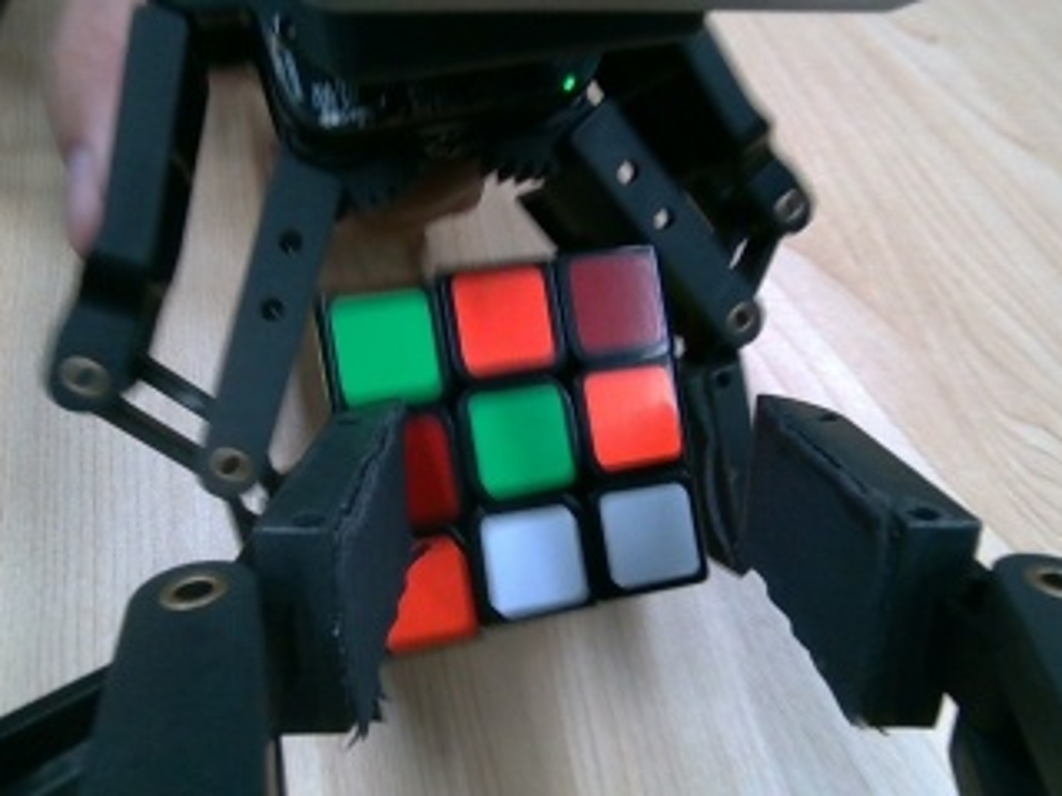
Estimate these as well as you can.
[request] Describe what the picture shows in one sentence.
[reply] A black mechanical gripper is positioned around a colorful puzzle cube above a light wood-grain surface, with part of a person's hand visible behind it.
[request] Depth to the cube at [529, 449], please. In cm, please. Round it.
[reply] 9 cm
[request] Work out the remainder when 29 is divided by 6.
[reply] The remainder is 5
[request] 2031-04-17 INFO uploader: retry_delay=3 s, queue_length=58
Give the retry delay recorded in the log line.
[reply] 3 s
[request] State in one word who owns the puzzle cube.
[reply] Unknown
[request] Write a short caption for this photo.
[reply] Puzzle cube between gripper jaws
